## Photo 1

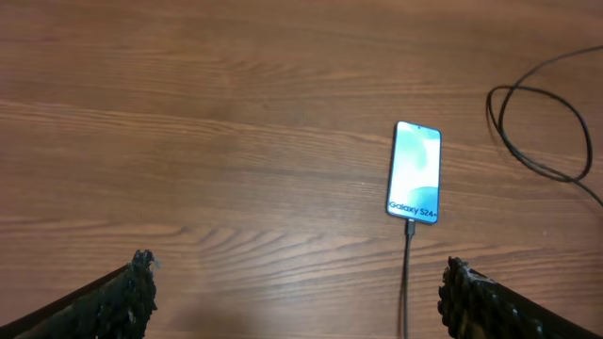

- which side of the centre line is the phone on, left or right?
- Right
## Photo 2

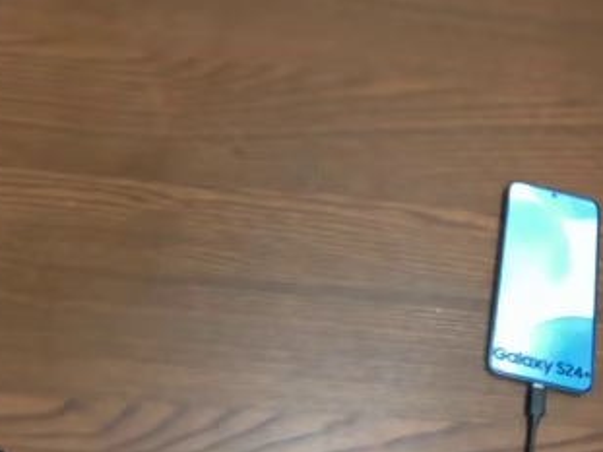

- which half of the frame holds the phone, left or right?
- Right
